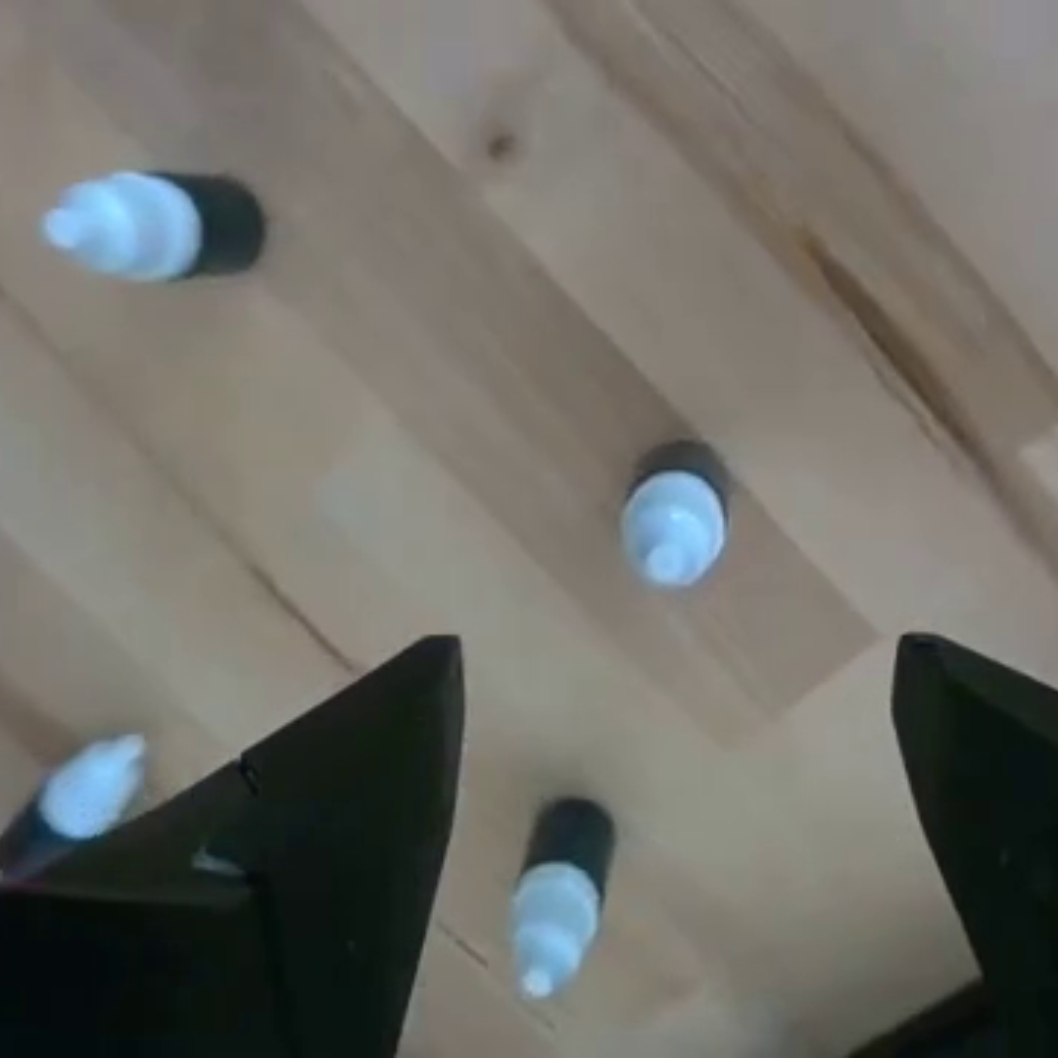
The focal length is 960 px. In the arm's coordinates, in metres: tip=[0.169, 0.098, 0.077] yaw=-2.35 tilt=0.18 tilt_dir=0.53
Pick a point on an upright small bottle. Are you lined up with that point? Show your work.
Upright small bottle: at (674, 521)
Spot straight below the gripper: (728, 534)
Error right in the image: about -0.009 m
Error up in the image: about 0.004 m
Image right, in the arm's axes = (cos(yaw), sin(yaw)) = (cos(-2.35), sin(-2.35)) = (-0.703, -0.711)
Image up, in the arm's axes = (-sin(yaw), cos(yaw)) = (0.711, -0.703)
Move = error right * image right + error up * image up = -0.009 * (-0.703, -0.711) + 0.004 * (0.711, -0.703) = (0.009, 0.004) m
Goal = tip + move = (0.169, 0.098) + (0.009, 0.004) = (0.178, 0.102) m
Length of the move = sqrt(0.009^2 + 0.004^2) = 0.010 m
Lined up (within 0.02 m)? 0.010 < 0.02, so yes
